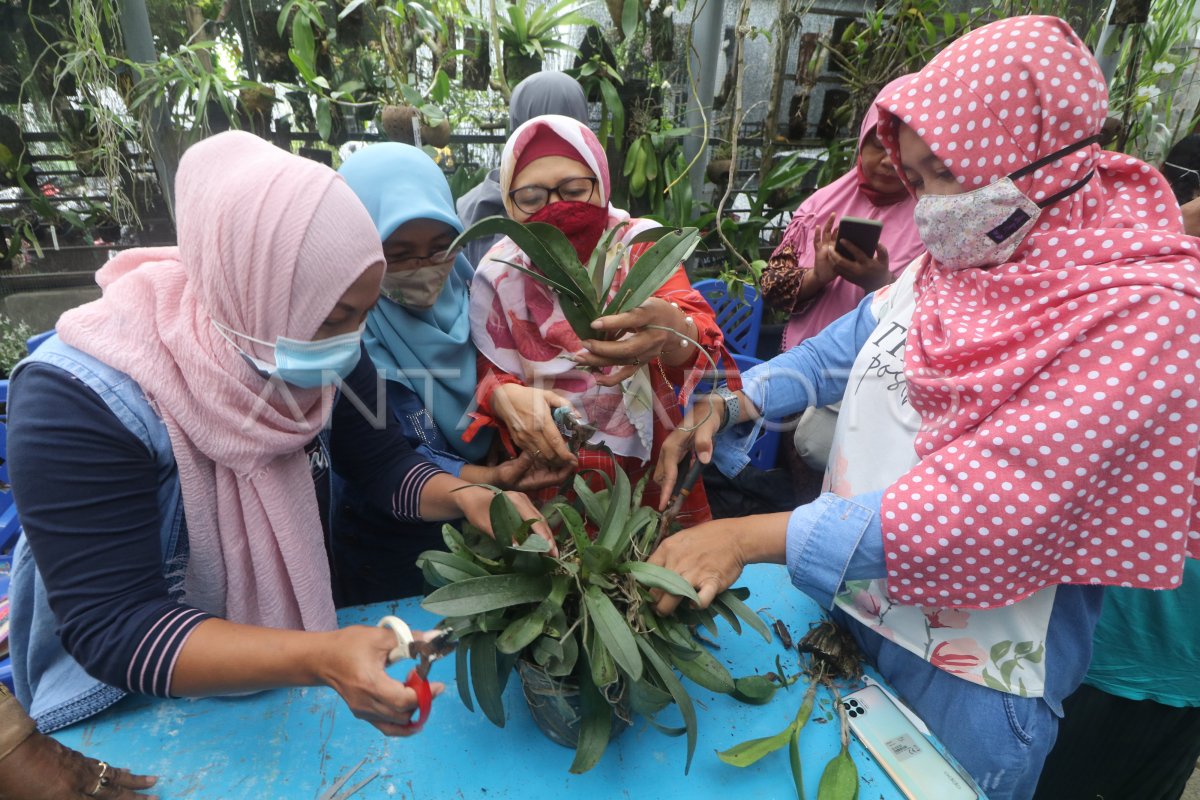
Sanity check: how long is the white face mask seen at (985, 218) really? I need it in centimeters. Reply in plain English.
Taking its longest dimension, the white face mask seen at (985, 218) measures about 22.2 centimeters.
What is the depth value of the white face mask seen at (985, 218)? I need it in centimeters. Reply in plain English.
The distance between the lens and the white face mask seen at (985, 218) is 76.8 centimeters.
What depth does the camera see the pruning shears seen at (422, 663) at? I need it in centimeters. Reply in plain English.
The z-distance from the camera to the pruning shears seen at (422, 663) is 63.8 centimeters.
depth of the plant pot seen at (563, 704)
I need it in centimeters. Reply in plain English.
Looking through the camera, the plant pot seen at (563, 704) is about 71.4 centimeters away.
